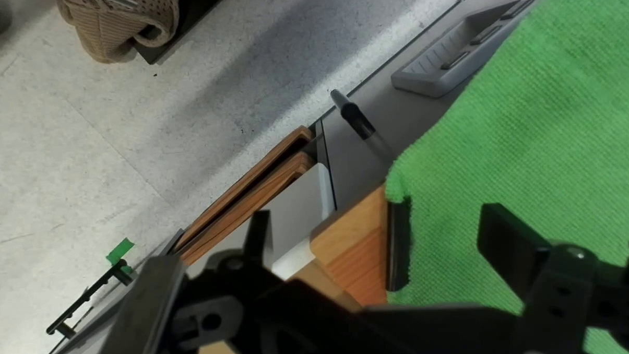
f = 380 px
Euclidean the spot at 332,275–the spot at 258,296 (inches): 4.8
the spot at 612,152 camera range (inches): 7.1
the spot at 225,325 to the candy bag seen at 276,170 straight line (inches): No candy bag visible.
